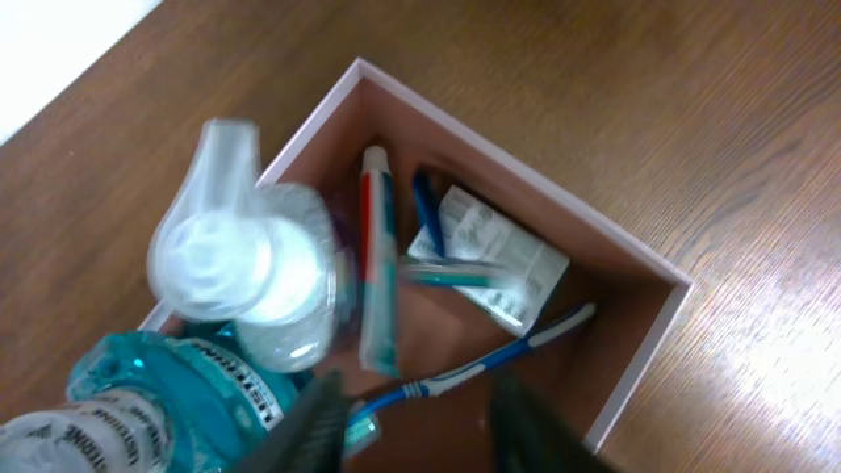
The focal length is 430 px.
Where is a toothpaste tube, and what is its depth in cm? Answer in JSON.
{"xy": [377, 352], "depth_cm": 23.4}
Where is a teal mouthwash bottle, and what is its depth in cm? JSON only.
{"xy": [174, 407], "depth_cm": 14.0}
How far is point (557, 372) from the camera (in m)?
0.268
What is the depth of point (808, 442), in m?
0.260
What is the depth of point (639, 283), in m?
0.223
